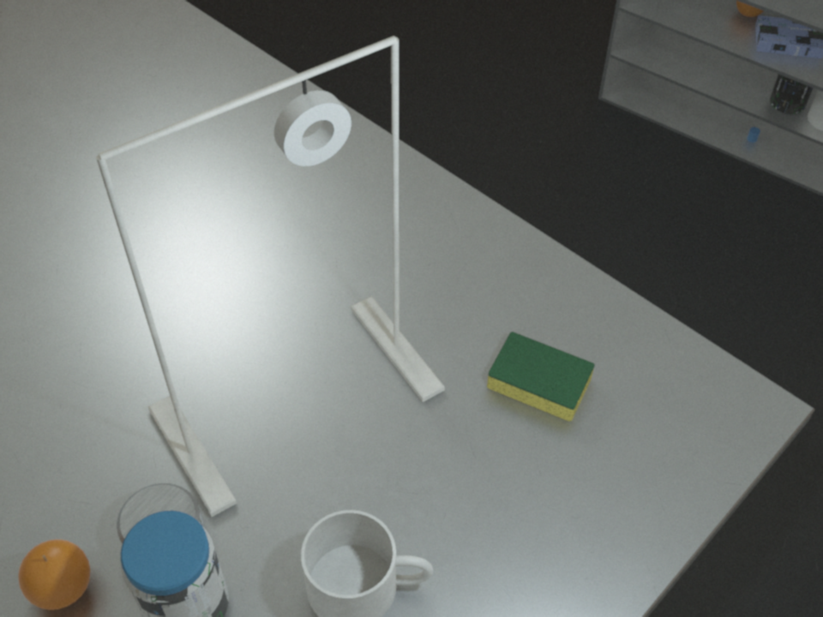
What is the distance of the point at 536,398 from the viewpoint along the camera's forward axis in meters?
1.203

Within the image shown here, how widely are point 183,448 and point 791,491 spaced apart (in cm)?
122.9

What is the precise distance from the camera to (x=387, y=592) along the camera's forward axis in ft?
3.391

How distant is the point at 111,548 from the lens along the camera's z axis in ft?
3.638

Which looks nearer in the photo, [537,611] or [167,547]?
[167,547]

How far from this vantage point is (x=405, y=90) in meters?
2.610

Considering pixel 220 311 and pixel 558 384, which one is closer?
pixel 558 384

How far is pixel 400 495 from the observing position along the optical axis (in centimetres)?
114.9

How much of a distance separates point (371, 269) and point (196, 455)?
33.6cm

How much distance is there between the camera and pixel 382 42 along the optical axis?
904 mm

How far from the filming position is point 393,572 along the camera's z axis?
1.030 metres

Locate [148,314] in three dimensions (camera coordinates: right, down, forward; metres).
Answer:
(-0.241, 0.005, 0.970)

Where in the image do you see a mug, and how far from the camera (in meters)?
(354, 566), 1.094 meters

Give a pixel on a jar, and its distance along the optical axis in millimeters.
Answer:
[173, 567], 957 millimeters

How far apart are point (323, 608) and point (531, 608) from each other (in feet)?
0.691

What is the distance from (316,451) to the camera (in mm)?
1183

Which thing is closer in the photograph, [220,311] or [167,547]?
[167,547]

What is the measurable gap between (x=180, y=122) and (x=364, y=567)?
1.656 feet

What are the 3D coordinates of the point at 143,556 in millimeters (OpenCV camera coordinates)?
(-244, 226, 964)
